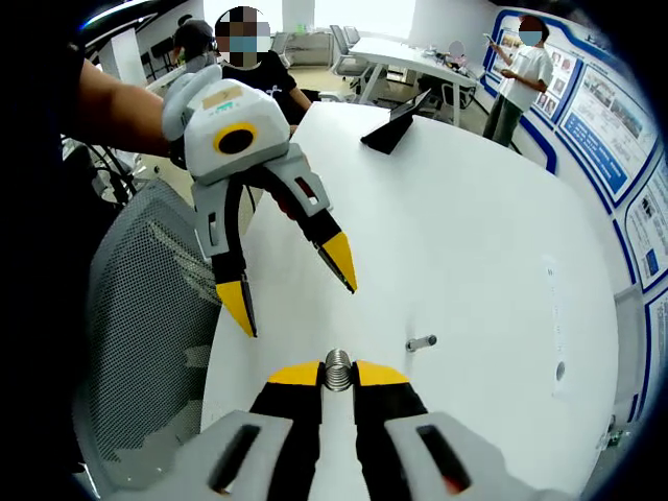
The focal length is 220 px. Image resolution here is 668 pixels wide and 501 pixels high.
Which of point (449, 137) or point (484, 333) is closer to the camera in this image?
point (484, 333)

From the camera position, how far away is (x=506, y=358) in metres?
0.229

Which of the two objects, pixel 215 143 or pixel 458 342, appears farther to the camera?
pixel 458 342

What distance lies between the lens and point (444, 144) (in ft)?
1.501

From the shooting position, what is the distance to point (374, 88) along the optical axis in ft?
5.649

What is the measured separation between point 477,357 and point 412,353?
10.2cm

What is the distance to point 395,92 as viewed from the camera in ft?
7.540

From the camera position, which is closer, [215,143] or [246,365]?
[215,143]

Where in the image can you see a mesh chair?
(137, 346)

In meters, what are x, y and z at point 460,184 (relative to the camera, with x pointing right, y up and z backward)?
(0.254, 0.152, -0.386)

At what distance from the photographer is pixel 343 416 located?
7.91 inches

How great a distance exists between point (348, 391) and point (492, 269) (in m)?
0.287

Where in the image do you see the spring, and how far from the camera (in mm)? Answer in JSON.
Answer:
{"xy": [336, 365], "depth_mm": 110}

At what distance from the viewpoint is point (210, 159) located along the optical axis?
0.369 ft

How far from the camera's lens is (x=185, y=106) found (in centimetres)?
8.9

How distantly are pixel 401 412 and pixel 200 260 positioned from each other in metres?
0.291

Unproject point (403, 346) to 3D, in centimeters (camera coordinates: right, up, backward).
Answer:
(7.9, -10.7, -24.3)

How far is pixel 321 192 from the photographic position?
0.165 m

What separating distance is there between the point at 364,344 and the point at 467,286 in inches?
6.85
